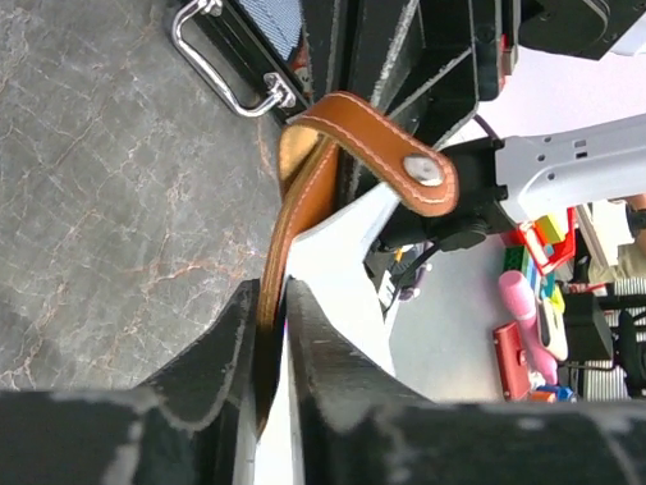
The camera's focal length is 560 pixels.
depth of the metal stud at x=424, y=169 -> 12.4 centimeters
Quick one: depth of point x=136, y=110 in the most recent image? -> 36.4 centimeters
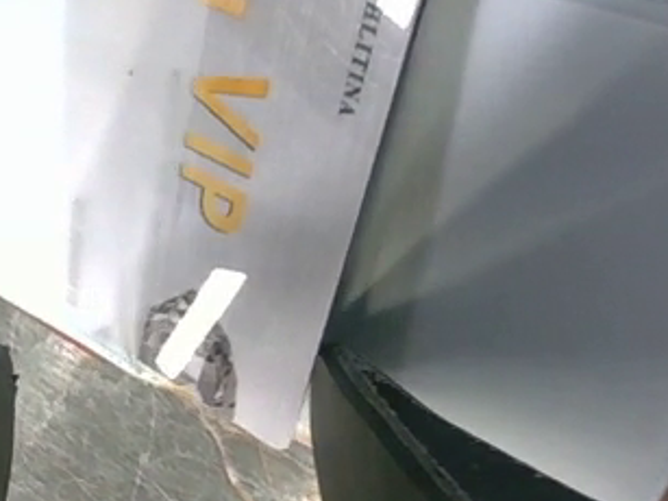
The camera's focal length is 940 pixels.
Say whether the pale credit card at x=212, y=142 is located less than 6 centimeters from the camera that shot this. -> No
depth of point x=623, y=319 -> 13.0 centimeters
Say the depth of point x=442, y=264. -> 13.7 centimeters
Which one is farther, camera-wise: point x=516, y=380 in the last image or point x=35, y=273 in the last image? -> Point x=35, y=273 in the last image
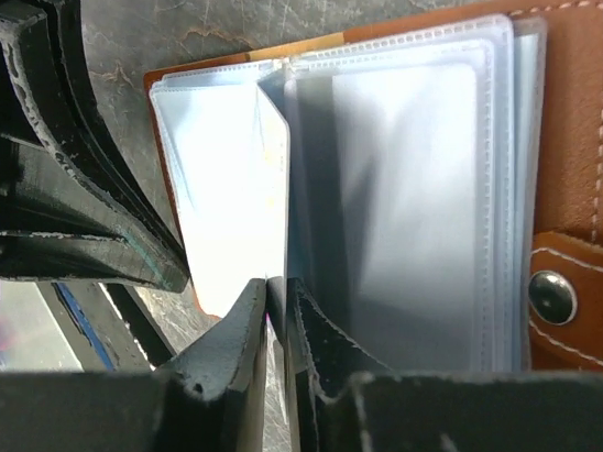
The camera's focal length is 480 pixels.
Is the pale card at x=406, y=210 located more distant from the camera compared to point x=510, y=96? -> Yes
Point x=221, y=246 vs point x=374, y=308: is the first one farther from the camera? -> Yes
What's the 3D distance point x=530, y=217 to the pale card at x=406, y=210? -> 2.9 centimeters
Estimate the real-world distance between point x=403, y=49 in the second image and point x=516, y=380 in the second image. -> 5.0 centimeters
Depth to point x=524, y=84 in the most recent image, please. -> 9.2 centimeters
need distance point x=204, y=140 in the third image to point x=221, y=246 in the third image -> 4.0 centimeters
